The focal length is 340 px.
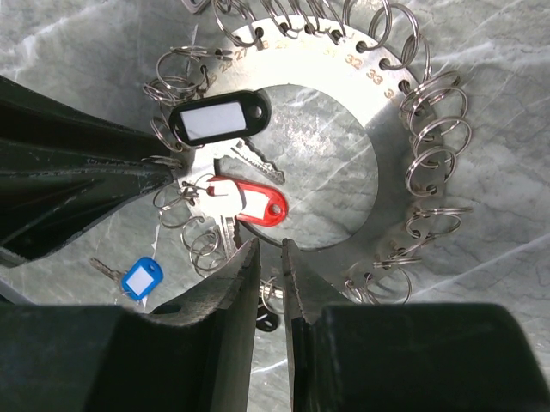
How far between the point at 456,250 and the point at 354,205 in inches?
1.97

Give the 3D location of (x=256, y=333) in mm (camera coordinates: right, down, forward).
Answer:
(-17, 88, 229)

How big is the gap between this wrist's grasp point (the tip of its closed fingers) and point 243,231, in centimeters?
4.8

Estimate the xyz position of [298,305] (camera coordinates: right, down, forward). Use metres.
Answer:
(0.004, 0.023, 0.078)

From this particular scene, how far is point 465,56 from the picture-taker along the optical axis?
0.123m

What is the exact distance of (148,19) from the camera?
16.7cm

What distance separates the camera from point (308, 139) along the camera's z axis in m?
0.159

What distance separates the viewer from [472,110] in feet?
0.422

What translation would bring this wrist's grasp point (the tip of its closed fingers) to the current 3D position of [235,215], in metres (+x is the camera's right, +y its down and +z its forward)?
(-0.020, -0.012, 0.038)

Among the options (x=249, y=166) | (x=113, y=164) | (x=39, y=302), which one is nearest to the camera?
(x=113, y=164)

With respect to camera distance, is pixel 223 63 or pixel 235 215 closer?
pixel 223 63

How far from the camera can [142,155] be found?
18.4cm

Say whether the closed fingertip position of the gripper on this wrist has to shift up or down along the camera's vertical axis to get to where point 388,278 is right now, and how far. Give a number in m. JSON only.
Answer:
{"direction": "down", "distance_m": 0.019}

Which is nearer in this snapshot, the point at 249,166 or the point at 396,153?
the point at 396,153

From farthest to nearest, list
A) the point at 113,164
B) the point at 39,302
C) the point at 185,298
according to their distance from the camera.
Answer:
the point at 39,302, the point at 113,164, the point at 185,298

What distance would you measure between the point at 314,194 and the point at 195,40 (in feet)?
0.309

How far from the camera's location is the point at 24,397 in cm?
2.9

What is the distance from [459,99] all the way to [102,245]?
0.830ft

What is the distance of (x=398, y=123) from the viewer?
0.462ft

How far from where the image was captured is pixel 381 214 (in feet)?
0.523

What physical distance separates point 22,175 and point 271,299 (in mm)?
142

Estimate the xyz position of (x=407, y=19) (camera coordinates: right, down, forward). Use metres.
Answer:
(0.047, -0.069, 0.125)

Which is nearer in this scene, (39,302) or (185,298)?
(185,298)

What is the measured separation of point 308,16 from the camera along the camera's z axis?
138 mm

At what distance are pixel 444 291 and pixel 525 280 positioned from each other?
0.034 meters

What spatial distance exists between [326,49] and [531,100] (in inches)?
3.10

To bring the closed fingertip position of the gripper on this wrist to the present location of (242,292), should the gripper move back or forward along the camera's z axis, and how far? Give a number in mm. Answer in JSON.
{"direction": "back", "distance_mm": 54}
